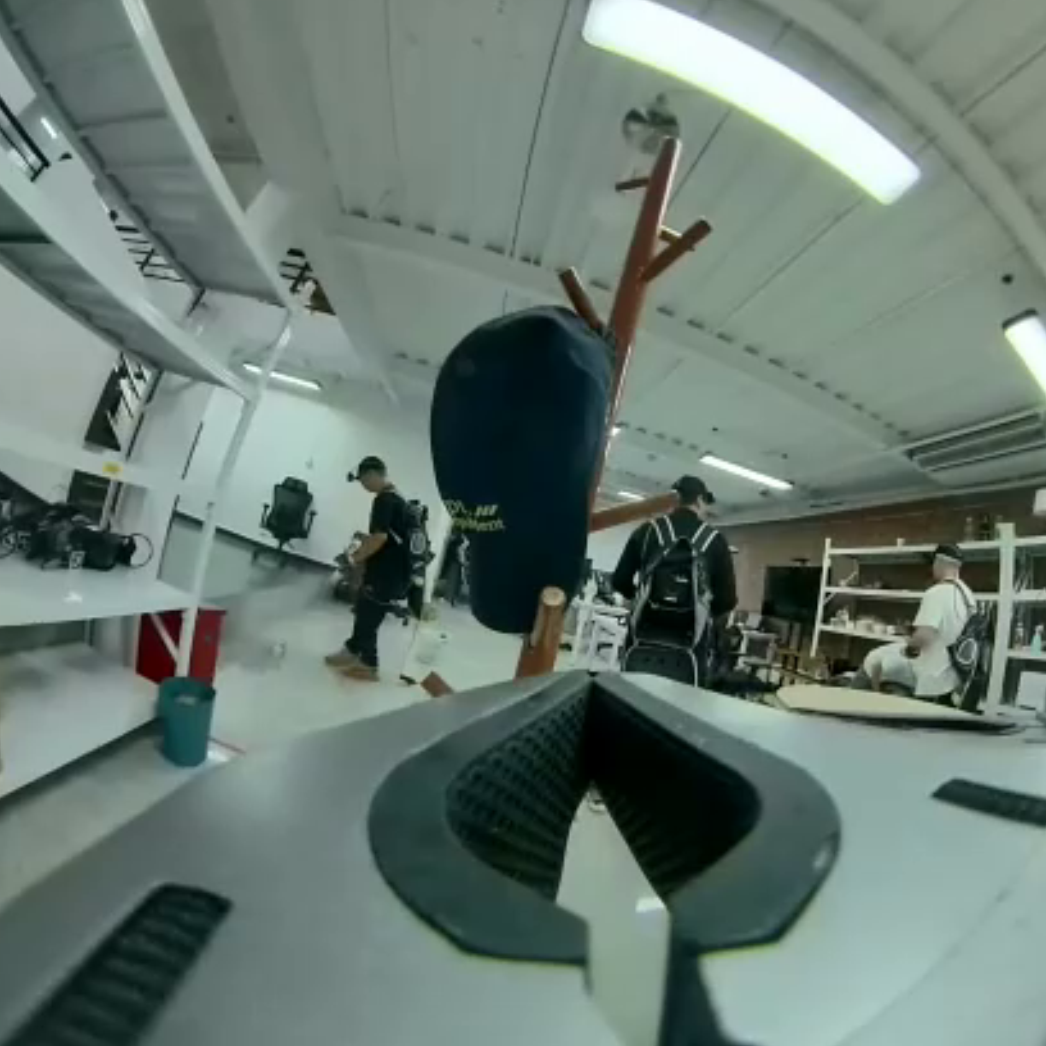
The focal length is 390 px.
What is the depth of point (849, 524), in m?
3.915
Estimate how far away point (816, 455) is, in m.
3.720
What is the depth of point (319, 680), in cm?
202.3
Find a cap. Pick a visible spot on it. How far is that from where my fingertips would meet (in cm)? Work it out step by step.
Where the fingertips would meet: pixel (604, 667), depth ≈ 11.0 cm
Cap: pixel (519, 403), depth ≈ 26.7 cm
Forward = object depth - fingertip depth = 26.7 - 11.0 = 15.7 cm
Right of the fingertips ≈ -4.9 cm
Down from the fingertips ≈ -11.4 cm
Total distance = sqrt(forward^2 + right^2 + down^2) = sqrt(15.7^2 + (-4.9)^2 + (-11.4)^2) = 20.0 cm
